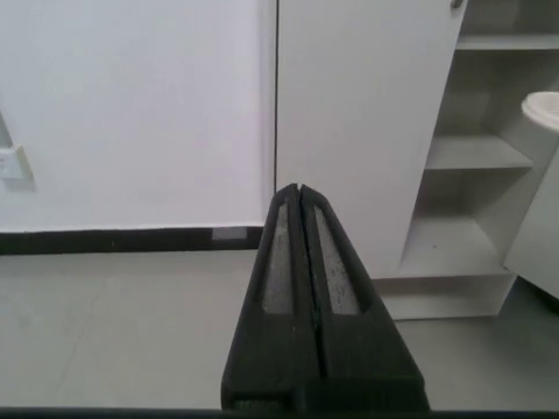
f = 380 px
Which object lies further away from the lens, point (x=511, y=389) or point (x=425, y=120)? point (x=511, y=389)
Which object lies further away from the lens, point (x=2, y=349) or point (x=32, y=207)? point (x=32, y=207)
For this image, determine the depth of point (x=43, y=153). 78 centimetres
